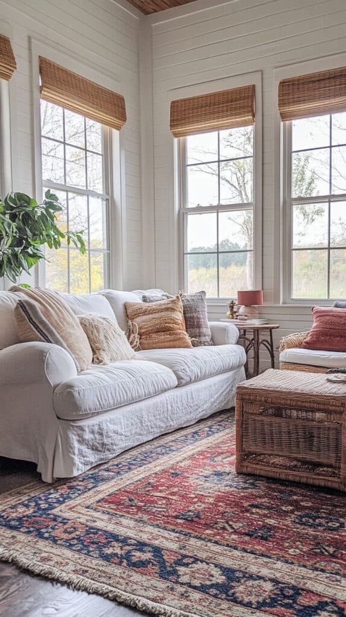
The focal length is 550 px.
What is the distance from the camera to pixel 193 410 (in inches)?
151

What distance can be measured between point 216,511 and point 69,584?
776 mm

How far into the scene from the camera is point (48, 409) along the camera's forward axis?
275 centimetres

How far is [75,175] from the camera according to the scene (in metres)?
5.00

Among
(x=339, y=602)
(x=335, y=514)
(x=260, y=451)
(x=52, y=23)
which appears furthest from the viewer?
(x=52, y=23)

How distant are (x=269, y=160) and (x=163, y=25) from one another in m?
1.91

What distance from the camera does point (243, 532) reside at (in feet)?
7.00

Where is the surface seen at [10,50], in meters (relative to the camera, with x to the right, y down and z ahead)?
(-1.22, -1.93, 4.13)

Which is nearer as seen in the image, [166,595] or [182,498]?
[166,595]

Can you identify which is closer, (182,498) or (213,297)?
(182,498)

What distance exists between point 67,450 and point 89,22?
4072mm

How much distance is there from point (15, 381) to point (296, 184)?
3.45m

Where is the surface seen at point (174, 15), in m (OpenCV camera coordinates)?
(0.02, -3.00, 5.64)

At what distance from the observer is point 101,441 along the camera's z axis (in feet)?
9.62

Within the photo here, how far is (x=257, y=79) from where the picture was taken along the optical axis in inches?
207

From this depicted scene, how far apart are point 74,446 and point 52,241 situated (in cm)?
178

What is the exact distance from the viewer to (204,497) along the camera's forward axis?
98.5 inches

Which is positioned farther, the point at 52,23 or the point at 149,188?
the point at 149,188

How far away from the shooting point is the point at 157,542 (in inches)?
80.7

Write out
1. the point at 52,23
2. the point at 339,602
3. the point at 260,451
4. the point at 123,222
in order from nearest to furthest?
the point at 339,602, the point at 260,451, the point at 52,23, the point at 123,222

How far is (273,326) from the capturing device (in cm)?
488

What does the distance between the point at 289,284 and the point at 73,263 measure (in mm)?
2033

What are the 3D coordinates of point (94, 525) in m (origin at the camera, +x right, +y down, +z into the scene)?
(-0.31, 0.87, 2.20)
